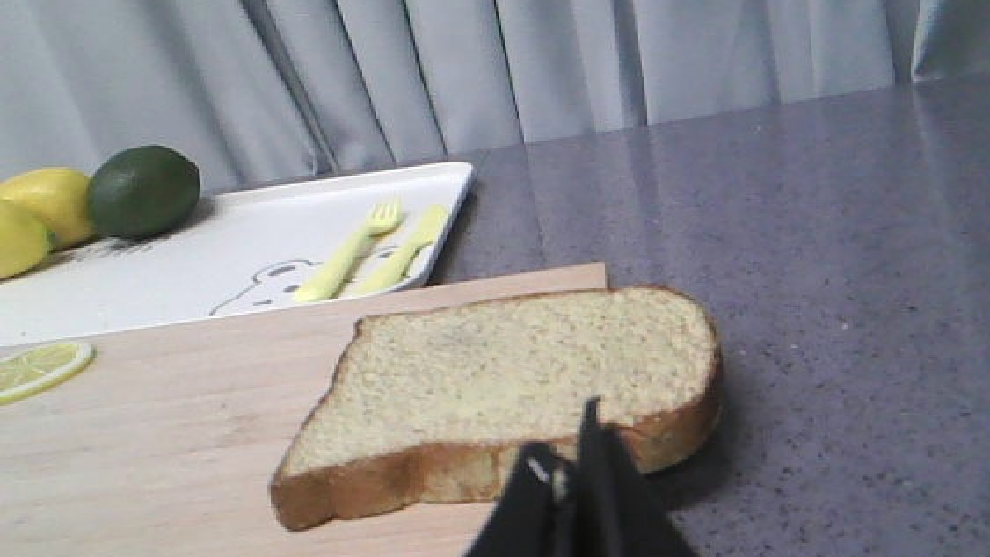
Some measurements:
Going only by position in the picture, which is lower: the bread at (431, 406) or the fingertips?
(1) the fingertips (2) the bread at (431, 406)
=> 1
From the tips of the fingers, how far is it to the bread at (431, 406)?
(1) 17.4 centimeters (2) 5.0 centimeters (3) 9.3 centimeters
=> 1
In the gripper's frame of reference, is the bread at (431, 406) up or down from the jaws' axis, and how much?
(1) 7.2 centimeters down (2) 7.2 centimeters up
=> 1
